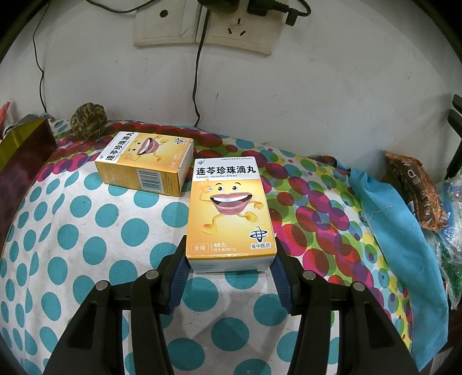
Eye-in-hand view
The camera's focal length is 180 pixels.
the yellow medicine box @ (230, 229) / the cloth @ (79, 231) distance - 5in
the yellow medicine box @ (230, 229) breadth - 2in
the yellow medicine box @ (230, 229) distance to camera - 4in
